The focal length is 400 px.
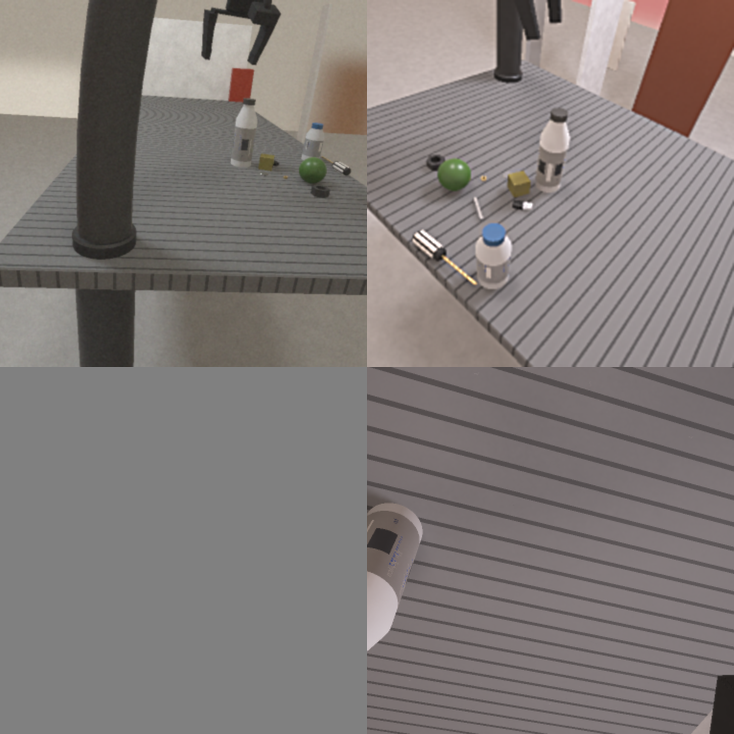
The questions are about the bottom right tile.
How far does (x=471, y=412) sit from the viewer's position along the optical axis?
1.004ft

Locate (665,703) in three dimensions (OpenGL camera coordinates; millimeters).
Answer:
(144, -194, -525)

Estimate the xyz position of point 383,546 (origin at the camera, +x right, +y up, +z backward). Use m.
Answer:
(-0.124, 0.003, -0.287)

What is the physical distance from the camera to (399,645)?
0.434 metres

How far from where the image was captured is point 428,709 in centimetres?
49.9

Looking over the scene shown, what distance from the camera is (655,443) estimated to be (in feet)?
1.101

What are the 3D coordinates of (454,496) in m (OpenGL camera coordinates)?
(-0.084, 0.047, -0.343)

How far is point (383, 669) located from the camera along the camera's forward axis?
0.452 metres

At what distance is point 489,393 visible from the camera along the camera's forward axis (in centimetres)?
30.0

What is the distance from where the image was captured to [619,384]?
307mm

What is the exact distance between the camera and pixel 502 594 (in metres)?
0.407

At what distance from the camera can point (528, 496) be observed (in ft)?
1.148
